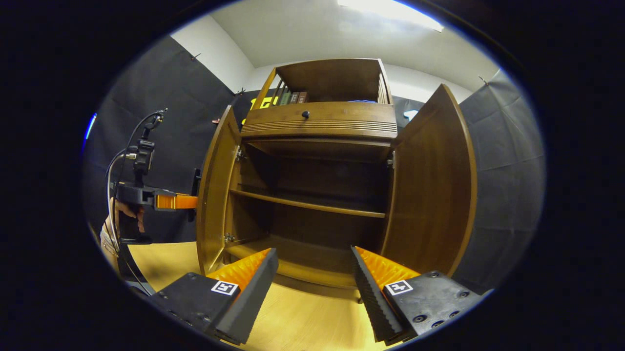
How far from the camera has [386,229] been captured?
36.2 cm

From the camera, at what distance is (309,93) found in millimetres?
936

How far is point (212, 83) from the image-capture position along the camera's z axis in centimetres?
86.0

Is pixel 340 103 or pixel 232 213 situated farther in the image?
pixel 232 213

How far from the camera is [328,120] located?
47.3 centimetres

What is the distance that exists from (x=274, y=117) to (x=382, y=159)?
1.534 ft

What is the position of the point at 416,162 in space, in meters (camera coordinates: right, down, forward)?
(0.200, -0.037, 0.255)

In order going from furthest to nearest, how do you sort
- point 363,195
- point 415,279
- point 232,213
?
point 363,195
point 232,213
point 415,279

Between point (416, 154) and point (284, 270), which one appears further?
point (284, 270)

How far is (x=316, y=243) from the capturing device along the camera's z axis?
771 millimetres

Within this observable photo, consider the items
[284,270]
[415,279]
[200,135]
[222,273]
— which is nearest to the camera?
[415,279]

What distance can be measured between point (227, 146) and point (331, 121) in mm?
350

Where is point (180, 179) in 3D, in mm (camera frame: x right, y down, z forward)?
(-903, 3, 780)

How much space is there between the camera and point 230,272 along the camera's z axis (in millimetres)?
86

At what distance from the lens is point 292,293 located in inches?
16.19

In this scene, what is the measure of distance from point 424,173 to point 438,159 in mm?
49

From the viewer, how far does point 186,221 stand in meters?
0.741

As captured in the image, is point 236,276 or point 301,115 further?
point 301,115

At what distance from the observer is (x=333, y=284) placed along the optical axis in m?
0.406

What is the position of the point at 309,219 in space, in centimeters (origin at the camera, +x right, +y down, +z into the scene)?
(-2.2, 24.2, 81.3)

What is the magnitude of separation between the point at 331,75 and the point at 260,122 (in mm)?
566

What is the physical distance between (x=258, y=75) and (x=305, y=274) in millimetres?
2669

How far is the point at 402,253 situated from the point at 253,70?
117.12 inches
